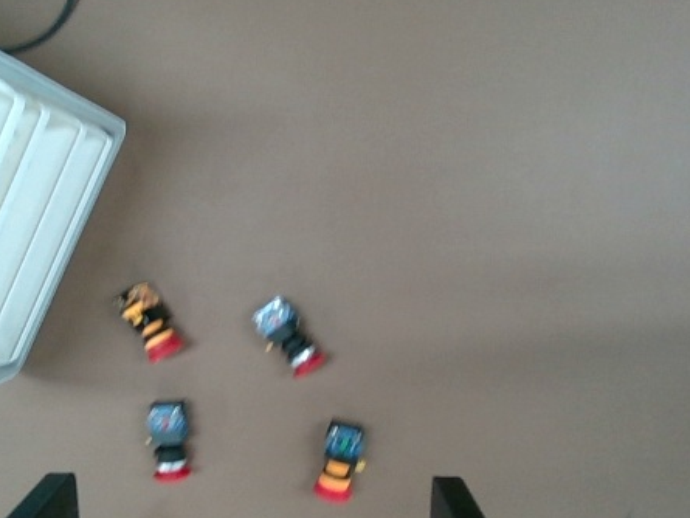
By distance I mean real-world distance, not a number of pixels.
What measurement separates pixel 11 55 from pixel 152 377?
1.186ft

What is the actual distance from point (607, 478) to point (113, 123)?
0.61 m

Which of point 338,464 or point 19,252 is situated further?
point 338,464

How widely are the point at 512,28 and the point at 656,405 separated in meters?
0.40

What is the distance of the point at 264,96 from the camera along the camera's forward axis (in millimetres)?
602

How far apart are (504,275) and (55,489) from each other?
1.758ft

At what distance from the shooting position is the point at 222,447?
0.62m

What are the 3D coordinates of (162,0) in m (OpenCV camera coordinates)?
(-0.183, -0.258, 0.594)

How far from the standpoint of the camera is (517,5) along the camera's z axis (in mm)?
607

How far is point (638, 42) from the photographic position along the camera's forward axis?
0.61m

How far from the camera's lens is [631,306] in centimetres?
62.3

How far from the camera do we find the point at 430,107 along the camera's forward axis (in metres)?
0.61

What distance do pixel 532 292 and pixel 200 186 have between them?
0.35m

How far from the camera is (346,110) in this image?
0.60 metres

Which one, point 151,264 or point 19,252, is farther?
point 151,264

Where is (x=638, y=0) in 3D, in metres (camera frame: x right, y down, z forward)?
(0.279, -0.247, 0.611)

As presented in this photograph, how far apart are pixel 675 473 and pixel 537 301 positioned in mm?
228

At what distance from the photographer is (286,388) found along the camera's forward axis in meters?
0.61

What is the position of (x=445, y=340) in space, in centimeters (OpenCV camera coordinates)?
(10.1, 8.3, 61.8)

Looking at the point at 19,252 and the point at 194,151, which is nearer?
the point at 19,252

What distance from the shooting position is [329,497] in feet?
1.95
